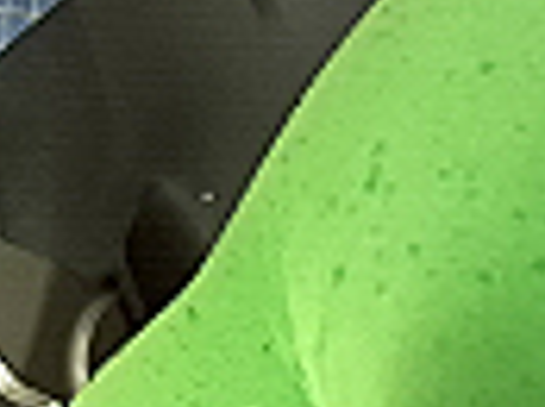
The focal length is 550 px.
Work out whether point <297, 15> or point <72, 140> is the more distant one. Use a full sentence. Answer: Between point <72, 140> and point <297, 15>, the one that lies farther from the camera is point <72, 140>.
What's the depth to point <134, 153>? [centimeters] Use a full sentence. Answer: The distance between the lens and point <134, 153> is 37.0 centimeters.
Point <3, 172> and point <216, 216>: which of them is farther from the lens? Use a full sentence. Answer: Out of point <3, 172> and point <216, 216>, the one further from the camera is point <3, 172>.
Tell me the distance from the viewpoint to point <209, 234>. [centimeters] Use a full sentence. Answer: In this image, the depth of point <209, 234> is roughly 34.1 centimeters.
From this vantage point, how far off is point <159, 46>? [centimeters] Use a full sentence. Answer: Point <159, 46> has a depth from the camera of 35.8 centimeters.
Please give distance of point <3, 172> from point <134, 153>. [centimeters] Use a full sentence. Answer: Point <3, 172> and point <134, 153> are 17.7 centimeters apart.
